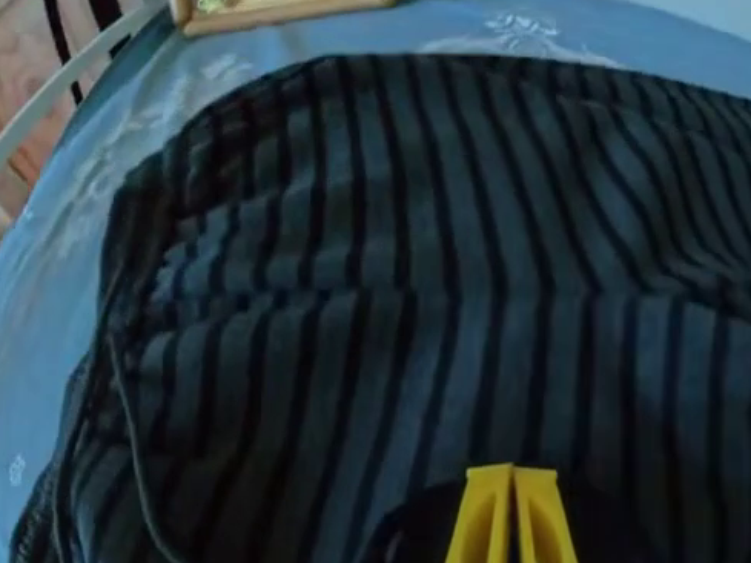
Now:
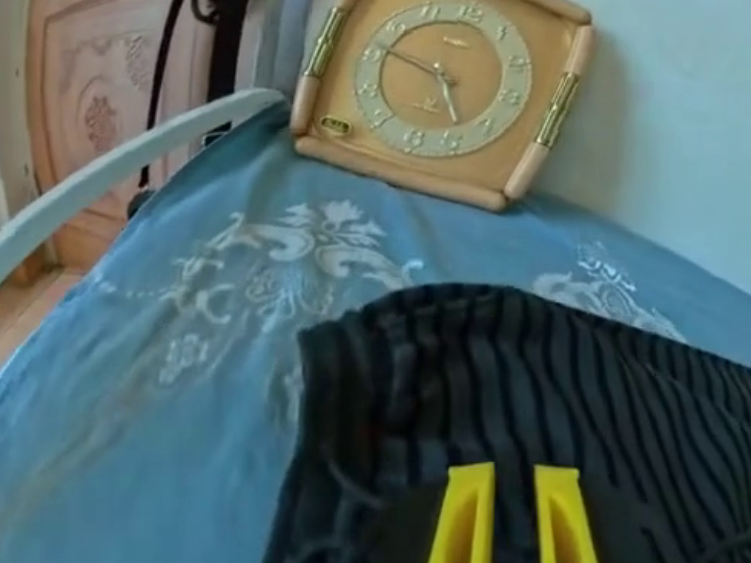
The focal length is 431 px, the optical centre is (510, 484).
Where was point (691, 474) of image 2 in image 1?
[584, 184]
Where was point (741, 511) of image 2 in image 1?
[665, 223]
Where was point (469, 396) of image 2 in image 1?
[273, 161]
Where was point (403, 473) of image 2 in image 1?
[184, 246]
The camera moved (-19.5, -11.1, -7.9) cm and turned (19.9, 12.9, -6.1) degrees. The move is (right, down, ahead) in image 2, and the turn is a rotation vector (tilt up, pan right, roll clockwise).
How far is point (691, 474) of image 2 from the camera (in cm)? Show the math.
In image 1: (584, 184)
Lens distortion: too large to triangulate
Estimated depth ≈ 44.9 cm
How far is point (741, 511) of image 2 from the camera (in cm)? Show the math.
In image 1: (665, 223)
Lens distortion: too large to triangulate
Estimated depth ≈ 44.4 cm
